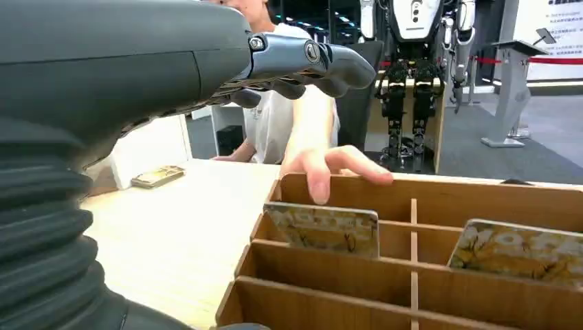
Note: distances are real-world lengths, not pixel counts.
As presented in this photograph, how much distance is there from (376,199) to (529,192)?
0.267ft

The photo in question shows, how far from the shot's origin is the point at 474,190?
16.9cm

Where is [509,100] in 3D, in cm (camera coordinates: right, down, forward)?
(199.4, -60.3, 269.0)

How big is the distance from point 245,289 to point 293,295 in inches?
1.10

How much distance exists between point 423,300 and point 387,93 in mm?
2080

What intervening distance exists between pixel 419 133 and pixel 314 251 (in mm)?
2175

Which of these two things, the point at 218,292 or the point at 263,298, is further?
the point at 218,292

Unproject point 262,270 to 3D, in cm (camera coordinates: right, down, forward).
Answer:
(-1.7, 6.3, 18.1)

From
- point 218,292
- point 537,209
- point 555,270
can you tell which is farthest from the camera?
point 218,292

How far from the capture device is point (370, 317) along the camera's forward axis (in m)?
0.135

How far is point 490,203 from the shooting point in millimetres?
169

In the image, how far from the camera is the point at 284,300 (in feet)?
0.494

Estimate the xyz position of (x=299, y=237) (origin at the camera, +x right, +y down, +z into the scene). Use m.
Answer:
(0.004, 0.037, 0.156)

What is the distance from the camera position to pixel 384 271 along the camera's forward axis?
0.150 m

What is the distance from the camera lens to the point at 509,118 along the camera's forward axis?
8.937 feet

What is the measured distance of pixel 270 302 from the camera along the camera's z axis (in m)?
0.155

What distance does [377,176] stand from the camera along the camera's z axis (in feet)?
0.608

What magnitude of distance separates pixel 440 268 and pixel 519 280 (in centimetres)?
3.1

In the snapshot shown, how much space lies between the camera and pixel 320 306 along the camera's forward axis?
14.3cm

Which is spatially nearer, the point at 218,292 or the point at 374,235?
the point at 374,235

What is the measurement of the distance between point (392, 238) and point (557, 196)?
88mm

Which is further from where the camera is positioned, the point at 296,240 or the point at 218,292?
the point at 218,292

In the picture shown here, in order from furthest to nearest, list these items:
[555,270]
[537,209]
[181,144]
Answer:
[181,144] > [537,209] > [555,270]
